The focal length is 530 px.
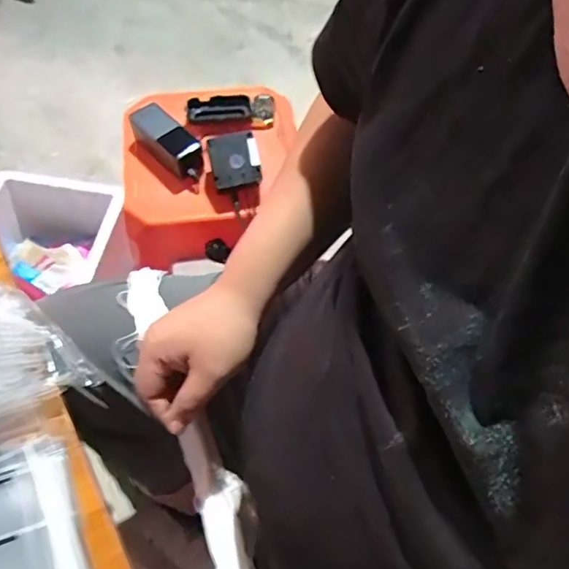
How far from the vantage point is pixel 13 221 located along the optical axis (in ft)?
3.765

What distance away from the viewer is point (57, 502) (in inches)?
13.93

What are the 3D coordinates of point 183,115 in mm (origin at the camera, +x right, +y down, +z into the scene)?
(-173, -291, 916)

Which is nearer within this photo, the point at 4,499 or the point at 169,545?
the point at 4,499

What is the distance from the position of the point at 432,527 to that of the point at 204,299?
26.4cm

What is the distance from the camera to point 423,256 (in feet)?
0.901

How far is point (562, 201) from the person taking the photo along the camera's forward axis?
0.207m

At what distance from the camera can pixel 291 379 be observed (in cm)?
38.1

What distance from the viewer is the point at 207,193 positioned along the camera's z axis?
807mm

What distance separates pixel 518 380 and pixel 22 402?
0.324m

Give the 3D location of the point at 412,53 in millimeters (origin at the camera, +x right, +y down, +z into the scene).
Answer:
(67, -121, 278)

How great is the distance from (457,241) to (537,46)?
0.297 ft

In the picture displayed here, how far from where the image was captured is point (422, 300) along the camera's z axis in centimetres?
26.8

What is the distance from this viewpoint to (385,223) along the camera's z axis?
11.44 inches

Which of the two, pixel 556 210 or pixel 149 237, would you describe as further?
pixel 149 237

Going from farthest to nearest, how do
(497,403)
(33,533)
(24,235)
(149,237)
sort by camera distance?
(24,235) → (149,237) → (33,533) → (497,403)

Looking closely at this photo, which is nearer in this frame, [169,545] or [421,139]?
[421,139]

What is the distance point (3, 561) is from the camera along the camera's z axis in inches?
13.09

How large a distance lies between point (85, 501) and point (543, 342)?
12.11 inches

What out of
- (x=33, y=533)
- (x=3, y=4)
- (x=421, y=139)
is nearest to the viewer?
(x=421, y=139)

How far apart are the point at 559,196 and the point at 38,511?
35.7cm

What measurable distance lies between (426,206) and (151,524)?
3.143ft

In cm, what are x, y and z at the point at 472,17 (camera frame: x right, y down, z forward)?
(8.7, -12.3, 24.6)
